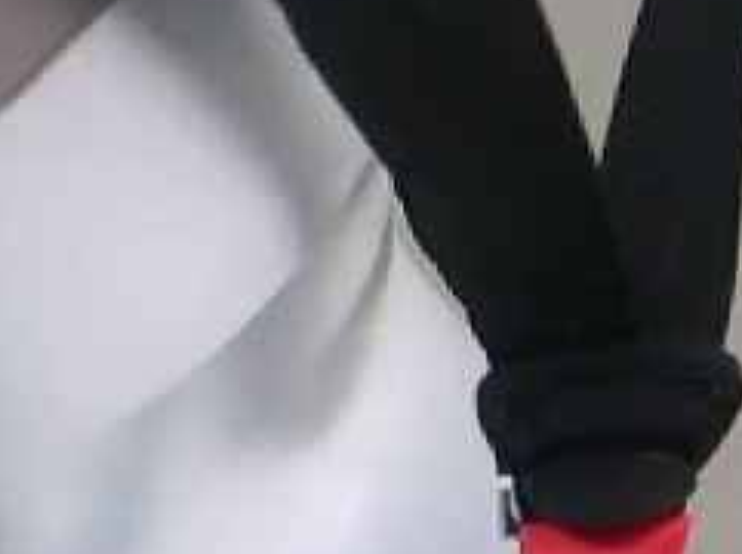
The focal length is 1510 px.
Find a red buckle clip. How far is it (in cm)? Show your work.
Pixel: (604, 543)
Edges: (518, 552), (687, 539)
Span in pixels = sqrt((687 - 518)^2 + (552 - 539)^2) = 169 px
Real span: about 2.3 cm
Distance from the camera = focal length * real span / span in pixels = 1510 * 2.3 / 169 = 20.6 cm
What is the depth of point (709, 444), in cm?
18.8
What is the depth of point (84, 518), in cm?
26.7
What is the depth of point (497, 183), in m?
0.159
